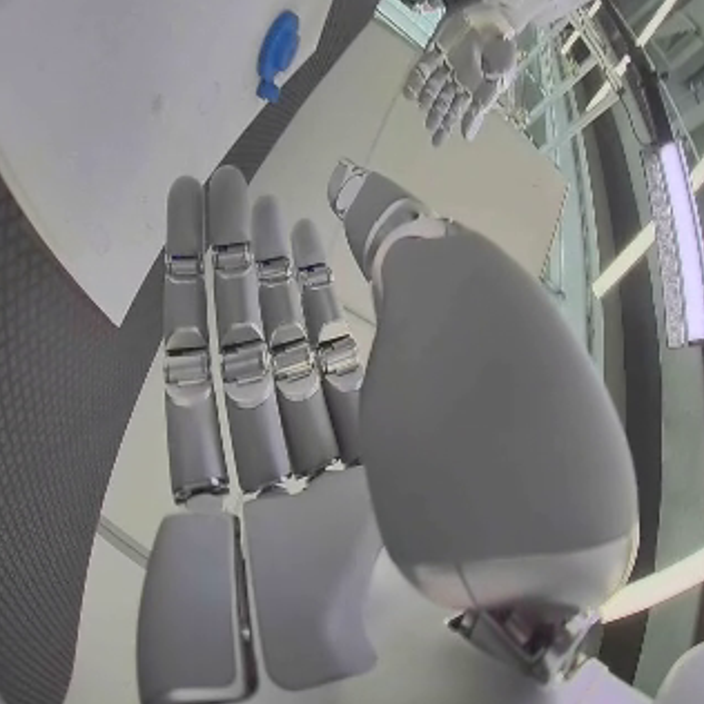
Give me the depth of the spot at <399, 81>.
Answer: 95.1 cm
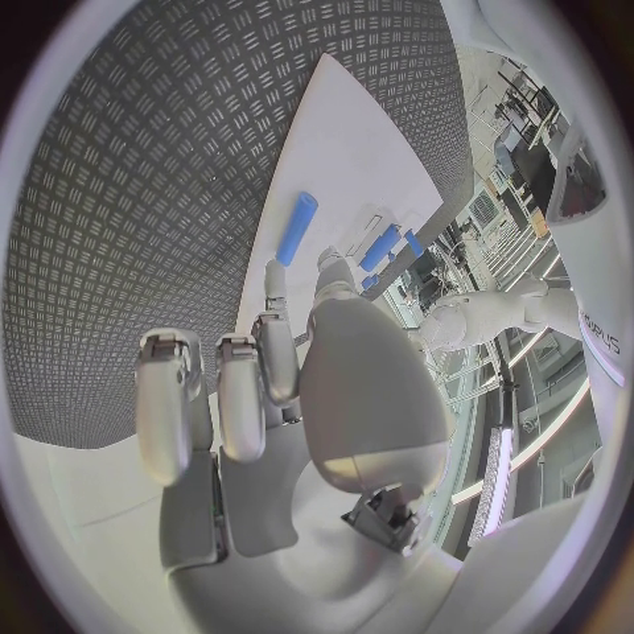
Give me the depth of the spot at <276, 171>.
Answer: 9.3 cm
